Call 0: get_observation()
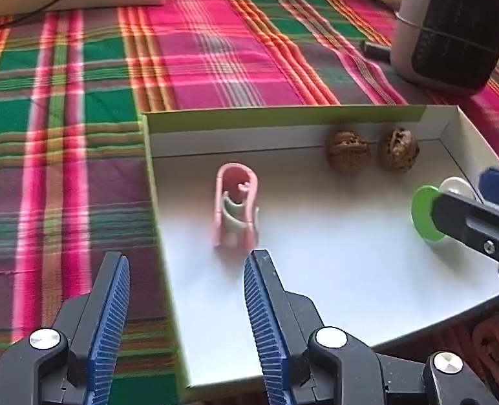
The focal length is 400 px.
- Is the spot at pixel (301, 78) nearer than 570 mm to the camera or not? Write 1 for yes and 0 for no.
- 1
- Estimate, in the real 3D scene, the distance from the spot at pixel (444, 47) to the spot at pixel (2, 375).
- about 379 mm
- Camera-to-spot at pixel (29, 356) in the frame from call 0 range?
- about 68 mm
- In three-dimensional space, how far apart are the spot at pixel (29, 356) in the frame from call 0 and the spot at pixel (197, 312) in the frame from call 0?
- about 111 mm
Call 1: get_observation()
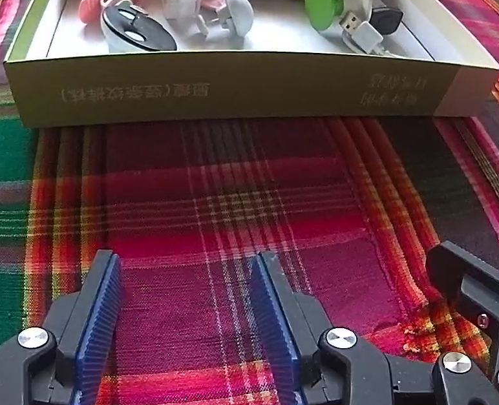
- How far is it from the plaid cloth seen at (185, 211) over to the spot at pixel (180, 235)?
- about 10 mm
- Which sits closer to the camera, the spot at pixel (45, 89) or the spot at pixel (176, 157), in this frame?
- the spot at pixel (45, 89)
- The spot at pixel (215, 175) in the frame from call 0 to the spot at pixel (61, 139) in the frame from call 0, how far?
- about 99 mm
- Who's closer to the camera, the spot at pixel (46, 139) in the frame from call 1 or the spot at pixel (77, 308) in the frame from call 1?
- the spot at pixel (77, 308) in the frame from call 1
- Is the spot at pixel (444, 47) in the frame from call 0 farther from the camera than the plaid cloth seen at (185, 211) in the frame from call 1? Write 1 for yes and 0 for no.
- 1
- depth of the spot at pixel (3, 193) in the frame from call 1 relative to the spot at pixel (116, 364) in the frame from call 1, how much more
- about 25 mm
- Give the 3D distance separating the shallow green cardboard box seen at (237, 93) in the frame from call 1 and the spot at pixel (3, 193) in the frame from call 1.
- about 101 mm
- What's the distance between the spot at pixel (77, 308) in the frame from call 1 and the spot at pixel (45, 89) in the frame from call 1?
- about 89 mm
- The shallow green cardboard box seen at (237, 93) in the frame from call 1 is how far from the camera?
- about 154 mm
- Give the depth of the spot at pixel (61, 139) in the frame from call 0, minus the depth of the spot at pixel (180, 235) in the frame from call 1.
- 89 mm
